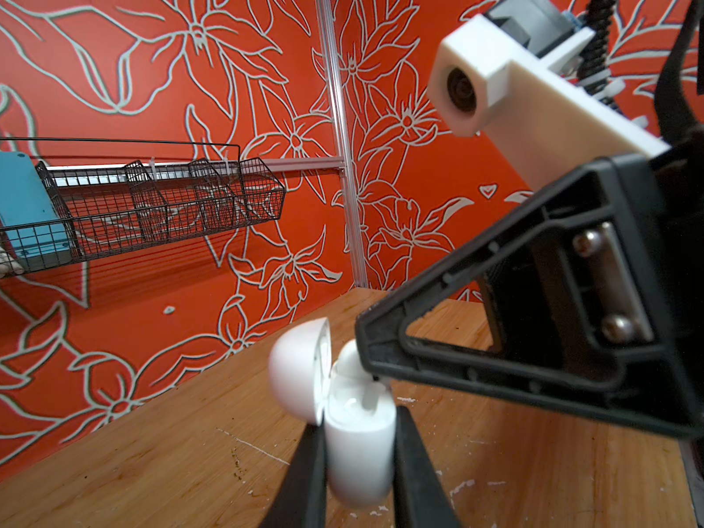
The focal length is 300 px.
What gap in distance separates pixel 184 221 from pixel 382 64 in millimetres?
646

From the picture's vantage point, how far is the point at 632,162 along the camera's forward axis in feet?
0.25

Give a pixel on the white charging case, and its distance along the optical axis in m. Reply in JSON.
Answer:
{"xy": [360, 452], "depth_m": 0.076}

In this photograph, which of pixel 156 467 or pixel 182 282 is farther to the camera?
pixel 182 282

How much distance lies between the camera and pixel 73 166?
1.561 ft

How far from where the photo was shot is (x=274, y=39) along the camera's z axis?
759 millimetres

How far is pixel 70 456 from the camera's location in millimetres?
461

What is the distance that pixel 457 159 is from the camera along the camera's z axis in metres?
0.75

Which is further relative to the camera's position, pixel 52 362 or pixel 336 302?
pixel 336 302

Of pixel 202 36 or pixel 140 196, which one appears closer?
pixel 140 196

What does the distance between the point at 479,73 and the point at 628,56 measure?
0.67 metres

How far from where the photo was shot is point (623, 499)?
0.919ft

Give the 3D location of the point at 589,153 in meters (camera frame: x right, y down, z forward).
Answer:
(0.084, -0.037, 0.102)

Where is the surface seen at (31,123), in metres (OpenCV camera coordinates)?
(-0.486, -0.199, 0.452)

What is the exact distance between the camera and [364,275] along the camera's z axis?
1049 mm

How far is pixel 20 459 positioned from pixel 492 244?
0.73m

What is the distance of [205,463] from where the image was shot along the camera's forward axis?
15.99 inches

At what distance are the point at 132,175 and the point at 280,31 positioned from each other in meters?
0.53
